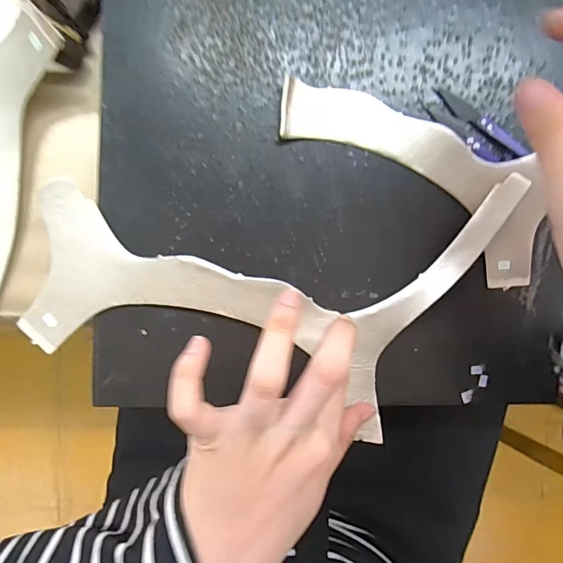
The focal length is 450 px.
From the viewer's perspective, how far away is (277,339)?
20.8 centimetres

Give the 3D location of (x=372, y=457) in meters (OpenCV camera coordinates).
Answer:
(0.086, 0.167, 0.426)

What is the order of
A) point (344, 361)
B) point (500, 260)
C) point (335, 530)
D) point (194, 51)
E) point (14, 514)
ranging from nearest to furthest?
point (344, 361) → point (194, 51) → point (500, 260) → point (335, 530) → point (14, 514)

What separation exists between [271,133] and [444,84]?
4.35 inches

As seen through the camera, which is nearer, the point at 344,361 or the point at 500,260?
the point at 344,361

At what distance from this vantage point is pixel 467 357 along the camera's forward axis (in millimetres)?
294

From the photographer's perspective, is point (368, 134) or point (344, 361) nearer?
point (344, 361)

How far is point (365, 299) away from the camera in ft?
0.930

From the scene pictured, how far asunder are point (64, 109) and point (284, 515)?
0.856 feet

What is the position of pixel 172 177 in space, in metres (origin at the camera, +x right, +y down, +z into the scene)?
(-0.063, -0.060, 0.261)

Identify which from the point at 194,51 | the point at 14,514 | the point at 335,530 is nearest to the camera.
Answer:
the point at 194,51

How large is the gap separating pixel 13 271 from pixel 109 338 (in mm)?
78

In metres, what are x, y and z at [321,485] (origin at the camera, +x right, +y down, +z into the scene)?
(0.021, 0.106, 0.234)

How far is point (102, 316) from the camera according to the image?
268 millimetres

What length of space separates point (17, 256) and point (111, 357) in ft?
0.290

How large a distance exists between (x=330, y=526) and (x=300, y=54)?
33.4cm

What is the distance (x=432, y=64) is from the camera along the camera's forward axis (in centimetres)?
27.3

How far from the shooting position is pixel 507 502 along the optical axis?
1.092 m

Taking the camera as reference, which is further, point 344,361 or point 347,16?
point 347,16

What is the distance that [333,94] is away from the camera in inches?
10.42

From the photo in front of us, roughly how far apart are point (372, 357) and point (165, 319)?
13.0 centimetres

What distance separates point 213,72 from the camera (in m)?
0.256

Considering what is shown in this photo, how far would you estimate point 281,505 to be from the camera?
8.61 inches
